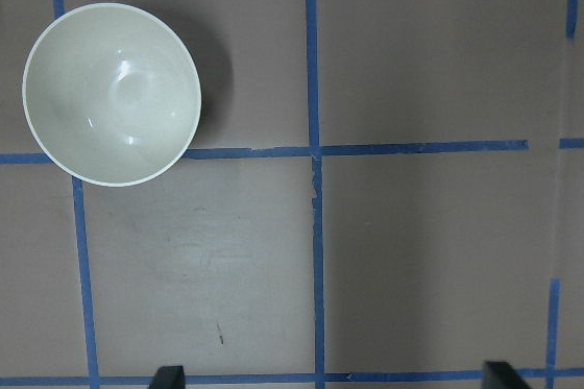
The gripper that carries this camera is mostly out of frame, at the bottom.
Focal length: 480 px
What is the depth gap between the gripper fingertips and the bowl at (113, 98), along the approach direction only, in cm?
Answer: 32.1 centimetres
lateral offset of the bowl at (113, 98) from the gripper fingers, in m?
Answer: 0.188 metres to the left
